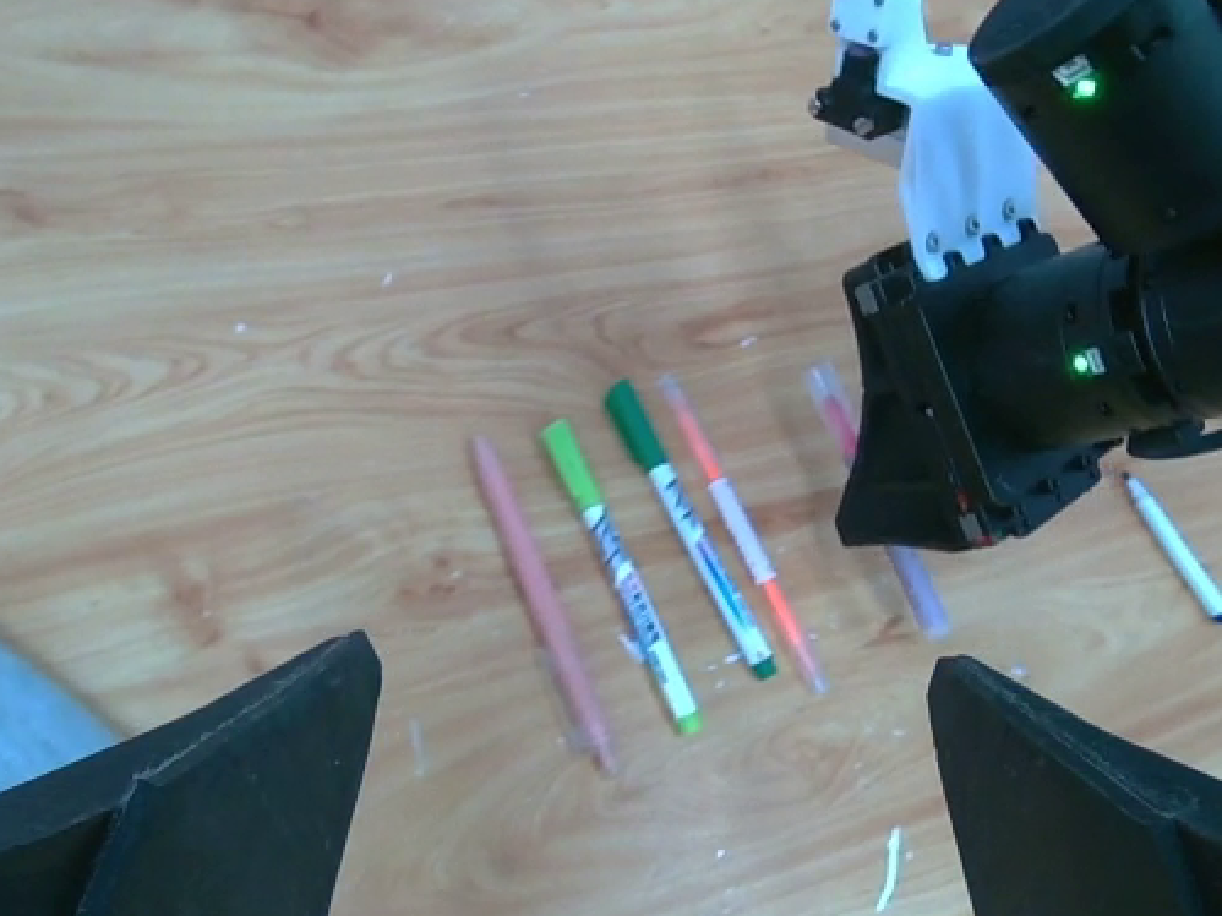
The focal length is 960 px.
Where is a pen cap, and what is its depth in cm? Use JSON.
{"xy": [625, 407], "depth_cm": 41.2}
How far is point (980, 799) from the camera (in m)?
0.12
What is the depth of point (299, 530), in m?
0.37
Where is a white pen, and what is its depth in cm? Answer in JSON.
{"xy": [1147, 505], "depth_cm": 47.7}
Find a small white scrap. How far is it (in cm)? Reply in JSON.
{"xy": [892, 868], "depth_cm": 38.9}
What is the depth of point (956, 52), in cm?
28.5
